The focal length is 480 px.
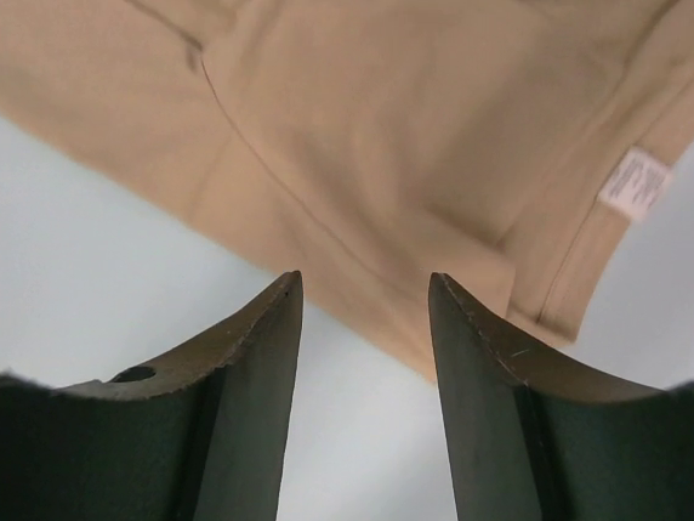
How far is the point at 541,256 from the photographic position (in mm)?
253

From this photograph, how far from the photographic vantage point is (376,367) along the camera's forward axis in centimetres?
28.1

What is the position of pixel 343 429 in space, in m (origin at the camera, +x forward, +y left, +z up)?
(0.291, 0.002, -0.104)

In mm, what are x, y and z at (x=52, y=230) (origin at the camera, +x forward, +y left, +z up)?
(287, 175, 18)

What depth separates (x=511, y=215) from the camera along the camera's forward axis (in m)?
0.250

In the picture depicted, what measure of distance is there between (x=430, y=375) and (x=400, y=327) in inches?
1.36

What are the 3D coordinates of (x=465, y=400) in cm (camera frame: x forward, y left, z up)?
(10.3, -2.6, -3.1)

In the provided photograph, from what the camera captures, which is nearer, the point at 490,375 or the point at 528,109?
the point at 490,375

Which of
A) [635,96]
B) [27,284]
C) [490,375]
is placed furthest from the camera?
[27,284]

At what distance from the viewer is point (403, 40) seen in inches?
9.43

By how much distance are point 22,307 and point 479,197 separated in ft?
0.932

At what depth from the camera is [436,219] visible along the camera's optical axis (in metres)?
0.255

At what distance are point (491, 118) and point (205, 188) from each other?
160 mm

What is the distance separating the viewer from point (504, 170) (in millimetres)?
247

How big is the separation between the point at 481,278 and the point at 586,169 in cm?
7.9

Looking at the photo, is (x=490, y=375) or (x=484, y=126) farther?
(x=484, y=126)

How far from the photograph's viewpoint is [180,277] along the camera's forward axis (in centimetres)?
28.4

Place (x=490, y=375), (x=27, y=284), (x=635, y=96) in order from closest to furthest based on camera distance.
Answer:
(x=490, y=375), (x=635, y=96), (x=27, y=284)

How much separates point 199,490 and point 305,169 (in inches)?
8.22

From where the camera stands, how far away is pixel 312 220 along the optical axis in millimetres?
264

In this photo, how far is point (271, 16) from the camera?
0.244 meters

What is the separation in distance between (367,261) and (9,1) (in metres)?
0.238

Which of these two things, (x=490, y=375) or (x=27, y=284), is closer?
(x=490, y=375)
